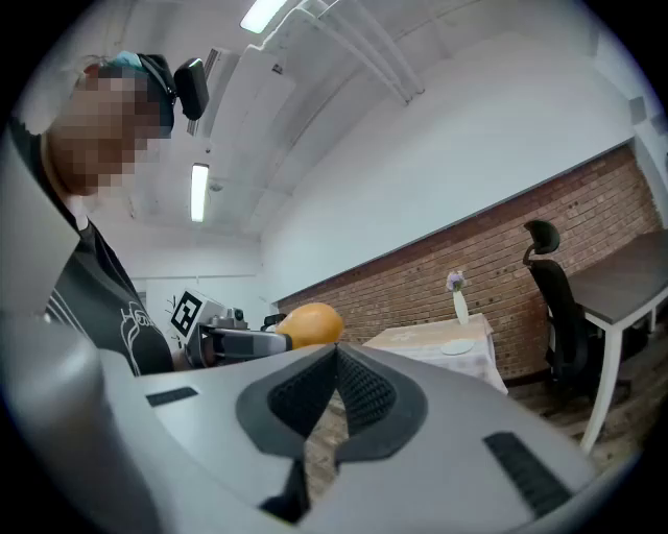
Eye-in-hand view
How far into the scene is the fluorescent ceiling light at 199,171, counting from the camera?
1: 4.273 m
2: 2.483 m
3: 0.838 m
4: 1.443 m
4
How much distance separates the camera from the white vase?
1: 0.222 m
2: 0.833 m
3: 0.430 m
2
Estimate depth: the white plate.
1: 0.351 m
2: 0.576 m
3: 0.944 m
2
